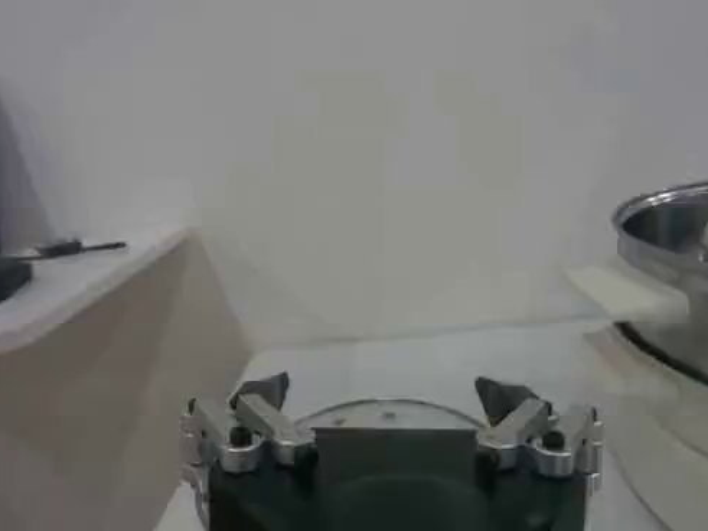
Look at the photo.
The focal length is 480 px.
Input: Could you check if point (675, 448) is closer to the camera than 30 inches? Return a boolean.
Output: True
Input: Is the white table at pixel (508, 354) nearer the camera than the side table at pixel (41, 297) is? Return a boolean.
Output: False
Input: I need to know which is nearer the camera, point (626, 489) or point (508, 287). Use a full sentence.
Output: Between point (626, 489) and point (508, 287), the lens is nearest to point (626, 489).
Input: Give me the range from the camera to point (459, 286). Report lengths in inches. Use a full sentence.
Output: Seen from the camera, point (459, 286) lies at a depth of 27.0 inches.
